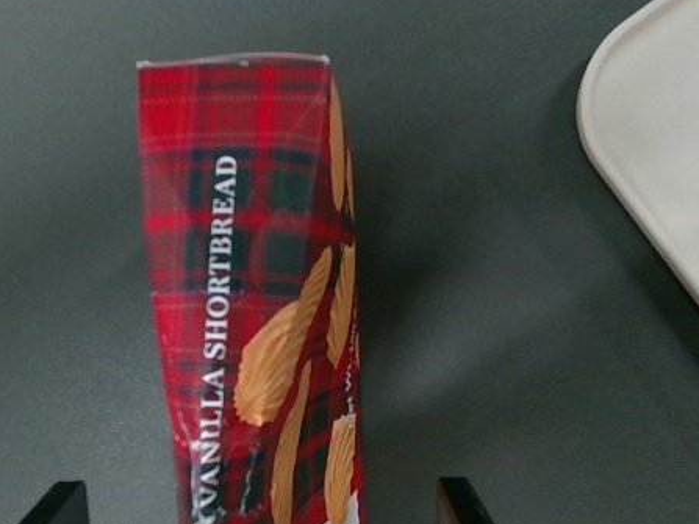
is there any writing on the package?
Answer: yes, there is
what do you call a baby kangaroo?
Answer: a baby kangaroo is called a joey.
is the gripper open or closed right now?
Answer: the gripper is open, with its two fingers spread apart.
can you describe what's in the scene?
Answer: a red tartan package of vanilla shortbread with pictures of biscuits on it lies on a dark grey surface. part of a pale object with a rounded corner shows at the upper right, and two dark gripper fingertips poke in at the bottom edge.
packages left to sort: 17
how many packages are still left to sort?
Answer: there are 17 packages left to sort.
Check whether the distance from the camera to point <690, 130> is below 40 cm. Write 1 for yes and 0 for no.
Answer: 1
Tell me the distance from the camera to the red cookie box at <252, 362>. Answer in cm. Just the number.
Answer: 11.5
